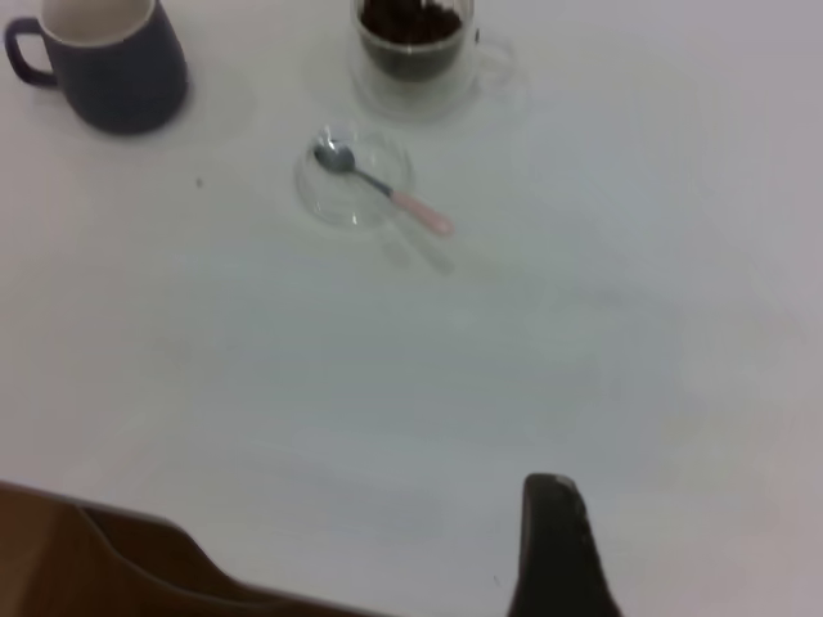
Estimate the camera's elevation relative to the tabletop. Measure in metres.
0.46 m

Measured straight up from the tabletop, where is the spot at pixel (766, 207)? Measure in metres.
0.00 m

